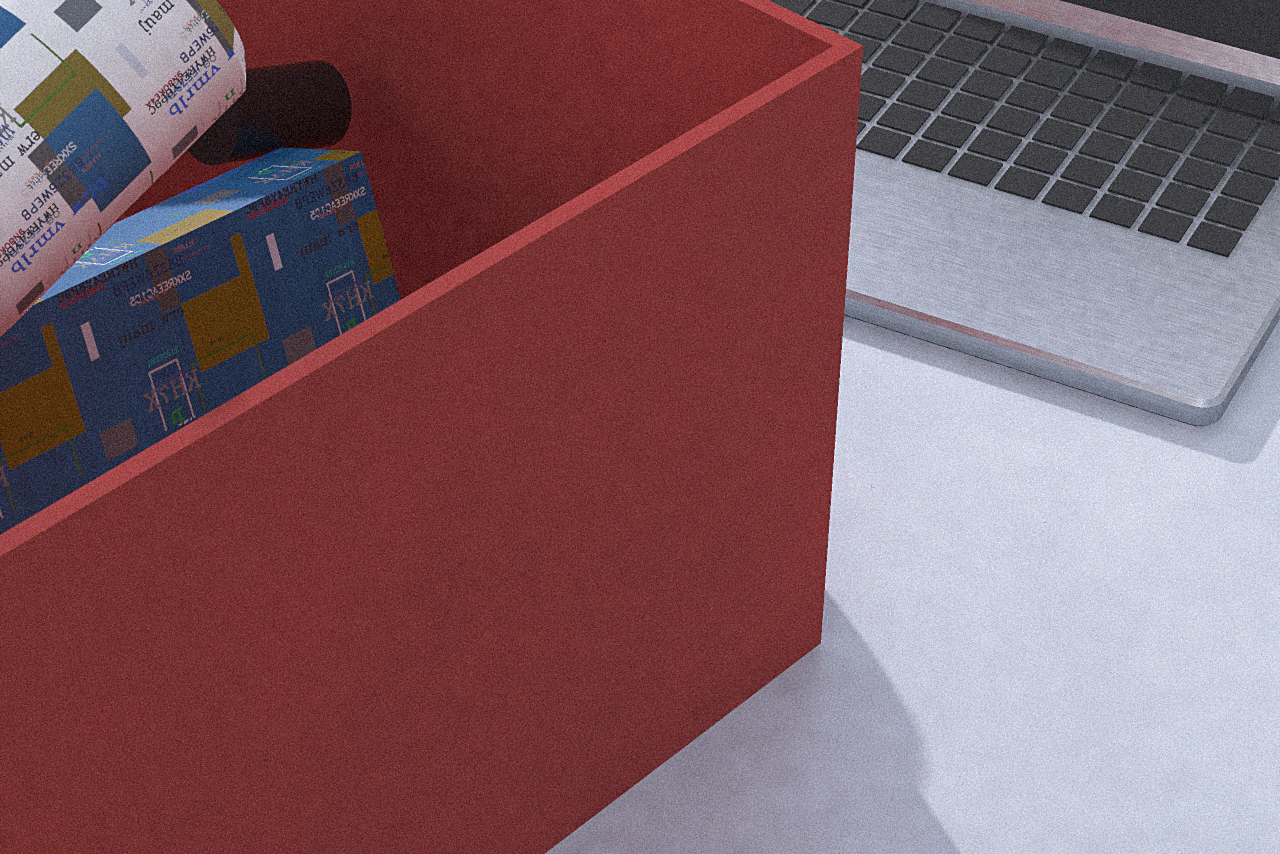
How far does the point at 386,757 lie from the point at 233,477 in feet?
0.419

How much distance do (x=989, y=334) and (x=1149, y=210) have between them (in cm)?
10.2

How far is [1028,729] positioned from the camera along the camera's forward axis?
90.3cm

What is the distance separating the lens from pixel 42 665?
0.655m

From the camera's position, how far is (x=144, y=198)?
1088mm

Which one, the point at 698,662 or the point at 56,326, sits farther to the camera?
the point at 698,662

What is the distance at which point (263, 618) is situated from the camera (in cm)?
70.8

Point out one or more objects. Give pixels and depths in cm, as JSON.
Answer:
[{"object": "cylinder", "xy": [279, 114], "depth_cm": 90.5}]

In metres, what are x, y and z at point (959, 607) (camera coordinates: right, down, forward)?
(0.102, 0.058, 0.945)

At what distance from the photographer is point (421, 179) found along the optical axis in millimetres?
957

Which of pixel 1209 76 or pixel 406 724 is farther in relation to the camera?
pixel 1209 76

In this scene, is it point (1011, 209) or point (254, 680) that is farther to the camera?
point (1011, 209)

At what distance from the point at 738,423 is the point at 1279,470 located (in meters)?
0.253

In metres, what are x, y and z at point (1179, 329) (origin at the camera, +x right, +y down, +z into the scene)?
(0.191, -0.034, 1.042)

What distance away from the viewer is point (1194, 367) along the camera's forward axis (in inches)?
40.36

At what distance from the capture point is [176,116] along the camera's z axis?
0.753 meters

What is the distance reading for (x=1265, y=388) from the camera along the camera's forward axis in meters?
1.036

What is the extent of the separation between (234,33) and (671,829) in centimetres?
27.0
